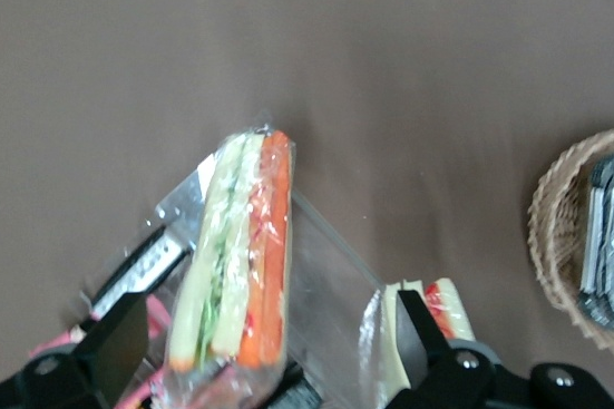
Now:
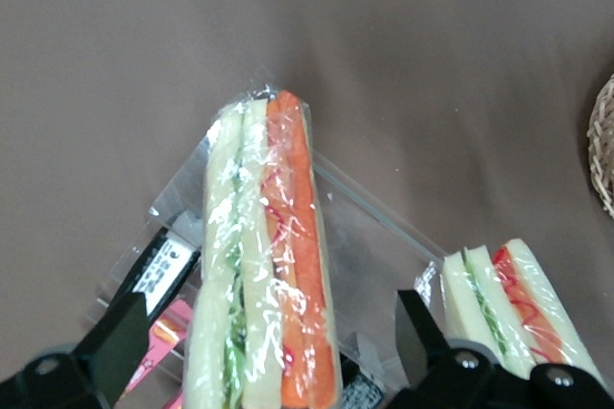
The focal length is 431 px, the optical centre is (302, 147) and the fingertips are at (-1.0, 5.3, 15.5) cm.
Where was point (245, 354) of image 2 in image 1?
[219, 311]
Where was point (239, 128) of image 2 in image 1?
[239, 153]
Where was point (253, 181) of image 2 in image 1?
[244, 191]
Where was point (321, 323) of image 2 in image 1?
[277, 301]
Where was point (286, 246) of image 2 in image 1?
[261, 243]
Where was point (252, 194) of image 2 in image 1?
[242, 200]
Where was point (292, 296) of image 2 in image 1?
[259, 278]
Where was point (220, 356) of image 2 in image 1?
[200, 308]
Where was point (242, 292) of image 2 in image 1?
[223, 269]
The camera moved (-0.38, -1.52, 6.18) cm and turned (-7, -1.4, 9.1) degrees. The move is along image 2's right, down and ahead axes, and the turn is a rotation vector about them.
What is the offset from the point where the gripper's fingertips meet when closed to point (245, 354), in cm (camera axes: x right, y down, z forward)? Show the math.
In image 1: (219, 311)
Lens distortion: small
With the camera's turn undone = (219, 311) rotated by (7, 1.4, -9.1) degrees = (255, 262)
Disparity in y = 262 − 354 = -92 px
Pixels from centre = 262 − 147 = 115 px
Depth = (focal length × move down − pixels from centre × move ahead) ÷ disparity = (431 × (-1.52) − 115 × 6.18) ÷ (-92) = (-655.12 − 710.7) ÷ (-92) = -1365.82 ÷ (-92) = 14.8 cm
Right of the camera = (x − centre x) × depth ÷ focal length = (245 − 302) × 14.8 ÷ 431 = -2.0 cm
Down from the camera = (y − centre y) × depth ÷ focal length = (354 − 147) × 14.8 ÷ 431 = 7.1 cm
Offset = (right, down, depth) − fingertips = (-2.0, 7.1, 14.8) − (-1.0, 5.3, 15.5) = (-1.0, 1.8, -0.7) cm
Between the fingers? maybe
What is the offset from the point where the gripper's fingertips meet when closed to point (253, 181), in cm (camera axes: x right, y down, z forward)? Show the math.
In image 1: (244, 191)
Lens distortion: small
With the camera's turn undone = (244, 191) rotated by (7, 1.4, -9.1) degrees = (258, 146)
Disparity in y = 146 − 181 = -35 px
Pixels from centre = 146 − 147 = -1 px
Depth = (focal length × move down − pixels from centre × move ahead) ÷ disparity = (431 × (-1.52) − (-1) × 6.18) ÷ (-35) = (-655.12 − (-6.18)) ÷ (-35) = -648.94 ÷ (-35) = 18.5 cm
Right of the camera = (x − centre x) × depth ÷ focal length = (253 − 302) × 18.5 ÷ 431 = -2.1 cm
Down from the camera = (y − centre y) × depth ÷ focal length = (181 − 147) × 18.5 ÷ 431 = 1.5 cm
Offset = (right, down, depth) − fingertips = (-2.1, 1.5, 18.5) − (-1.0, 5.3, 15.5) = (-1.1, -3.8, 3.0) cm
Between the fingers? no
